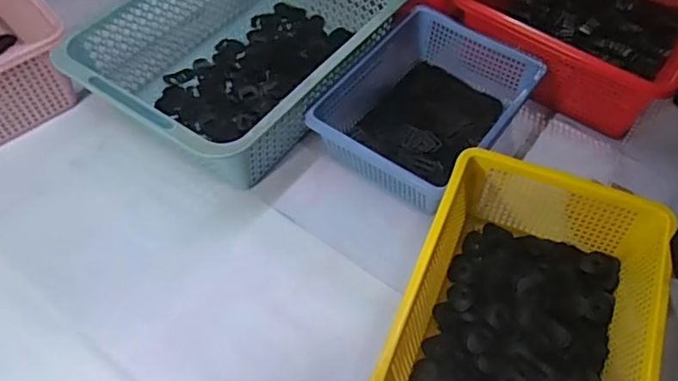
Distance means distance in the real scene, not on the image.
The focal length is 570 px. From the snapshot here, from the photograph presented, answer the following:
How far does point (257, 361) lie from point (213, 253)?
5.97 inches

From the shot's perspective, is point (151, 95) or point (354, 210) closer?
point (354, 210)

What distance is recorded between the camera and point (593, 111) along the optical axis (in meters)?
0.760

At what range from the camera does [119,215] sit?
743mm

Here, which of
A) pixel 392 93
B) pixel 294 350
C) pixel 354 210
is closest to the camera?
pixel 294 350

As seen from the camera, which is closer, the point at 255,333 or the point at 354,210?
the point at 255,333

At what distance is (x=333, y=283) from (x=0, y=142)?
51.3cm

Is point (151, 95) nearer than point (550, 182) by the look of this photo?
No

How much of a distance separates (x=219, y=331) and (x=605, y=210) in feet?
1.470

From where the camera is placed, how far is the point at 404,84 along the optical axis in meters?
0.852

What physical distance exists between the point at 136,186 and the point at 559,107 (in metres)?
0.586

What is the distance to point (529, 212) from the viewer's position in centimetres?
65.9

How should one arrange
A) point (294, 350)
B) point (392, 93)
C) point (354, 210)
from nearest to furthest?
point (294, 350) < point (354, 210) < point (392, 93)

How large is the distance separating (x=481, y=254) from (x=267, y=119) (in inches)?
11.51

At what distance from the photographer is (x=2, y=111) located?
0.812 m

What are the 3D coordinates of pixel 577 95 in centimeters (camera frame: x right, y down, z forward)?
(32.5, -12.9, 75.7)

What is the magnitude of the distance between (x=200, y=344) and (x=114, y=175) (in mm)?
273

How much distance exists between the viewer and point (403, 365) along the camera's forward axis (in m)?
0.574

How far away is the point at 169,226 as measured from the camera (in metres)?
0.727

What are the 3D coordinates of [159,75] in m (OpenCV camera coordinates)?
(-0.259, -0.167, 0.880)

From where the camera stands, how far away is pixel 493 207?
2.206ft

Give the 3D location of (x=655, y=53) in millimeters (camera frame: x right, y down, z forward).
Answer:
(480, -208, 836)

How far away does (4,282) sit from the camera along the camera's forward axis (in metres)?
0.703
